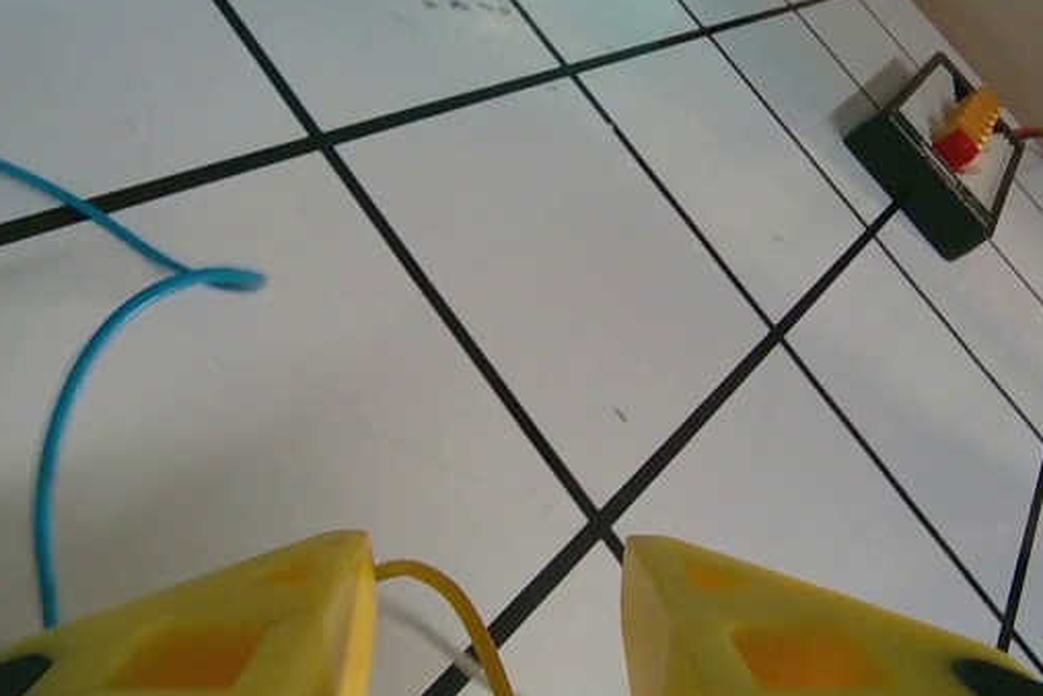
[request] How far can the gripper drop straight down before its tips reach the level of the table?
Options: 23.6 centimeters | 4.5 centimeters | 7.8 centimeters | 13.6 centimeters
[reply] 4.5 centimeters
